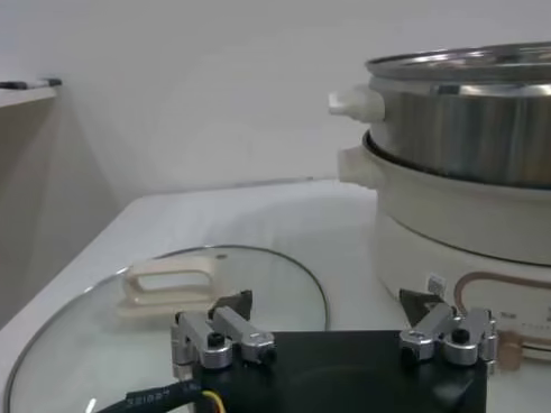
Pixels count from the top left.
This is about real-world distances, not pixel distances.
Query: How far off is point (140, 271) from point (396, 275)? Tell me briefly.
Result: Around 23.2 cm, point to point.
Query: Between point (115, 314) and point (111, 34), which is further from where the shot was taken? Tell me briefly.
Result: Point (111, 34), it's more distant.
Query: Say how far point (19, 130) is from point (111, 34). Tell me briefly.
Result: Looks like 24.9 cm.
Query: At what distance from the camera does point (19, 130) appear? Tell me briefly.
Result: Close to 69.6 cm.
